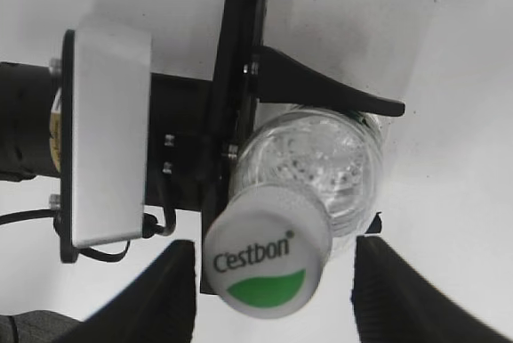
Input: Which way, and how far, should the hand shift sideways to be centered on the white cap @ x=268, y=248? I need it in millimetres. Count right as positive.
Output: -2
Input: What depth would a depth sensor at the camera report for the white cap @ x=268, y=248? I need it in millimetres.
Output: 108
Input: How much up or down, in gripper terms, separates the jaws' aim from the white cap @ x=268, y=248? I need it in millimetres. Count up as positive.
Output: 13
